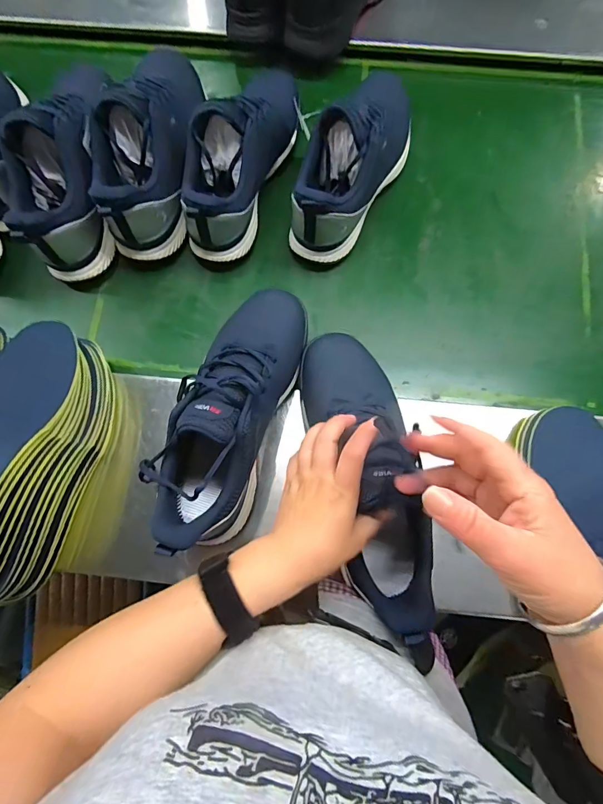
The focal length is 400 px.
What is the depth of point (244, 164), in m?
0.487
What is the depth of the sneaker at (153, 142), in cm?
54.0
